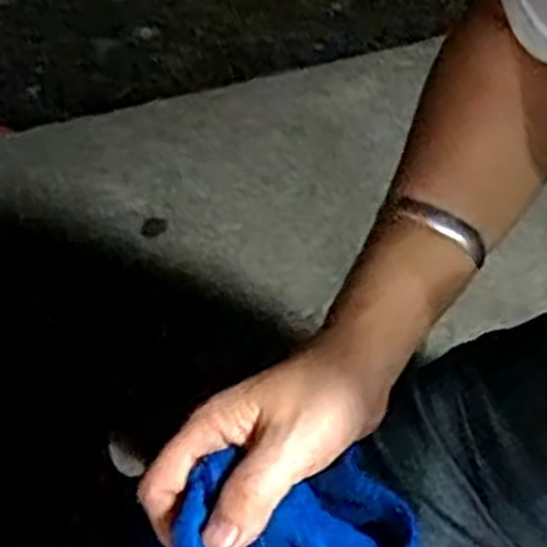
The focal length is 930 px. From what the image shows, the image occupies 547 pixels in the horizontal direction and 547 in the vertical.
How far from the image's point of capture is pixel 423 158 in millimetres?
445

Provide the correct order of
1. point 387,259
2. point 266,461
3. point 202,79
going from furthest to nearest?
point 202,79
point 387,259
point 266,461

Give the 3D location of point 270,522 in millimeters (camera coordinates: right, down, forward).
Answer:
(-1, 102, 379)

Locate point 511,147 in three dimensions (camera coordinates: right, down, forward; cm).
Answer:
(11.3, -6.0, 43.6)

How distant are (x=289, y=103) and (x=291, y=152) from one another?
10.0 cm

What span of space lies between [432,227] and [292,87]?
3.740 feet

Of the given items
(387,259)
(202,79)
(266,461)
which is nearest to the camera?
(266,461)

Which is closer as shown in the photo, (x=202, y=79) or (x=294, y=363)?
(x=294, y=363)

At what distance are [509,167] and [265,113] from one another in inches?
42.26

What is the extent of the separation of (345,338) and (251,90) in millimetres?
1156

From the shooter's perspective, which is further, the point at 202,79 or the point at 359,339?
the point at 202,79

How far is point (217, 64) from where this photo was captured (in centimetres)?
184.2

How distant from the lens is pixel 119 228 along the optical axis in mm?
1313

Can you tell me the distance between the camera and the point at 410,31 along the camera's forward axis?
80.70 inches

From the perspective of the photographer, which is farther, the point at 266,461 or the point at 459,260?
the point at 459,260

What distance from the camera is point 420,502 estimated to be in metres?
0.460

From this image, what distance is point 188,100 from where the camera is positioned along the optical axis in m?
1.475

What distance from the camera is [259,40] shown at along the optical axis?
6.031 feet

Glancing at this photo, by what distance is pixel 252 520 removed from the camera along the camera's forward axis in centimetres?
37.5

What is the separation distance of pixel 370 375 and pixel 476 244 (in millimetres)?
86

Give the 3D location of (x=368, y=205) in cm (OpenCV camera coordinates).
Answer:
(14.9, -10.6, 144.4)

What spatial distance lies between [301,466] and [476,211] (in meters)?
0.148

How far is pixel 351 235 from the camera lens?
1.408 meters
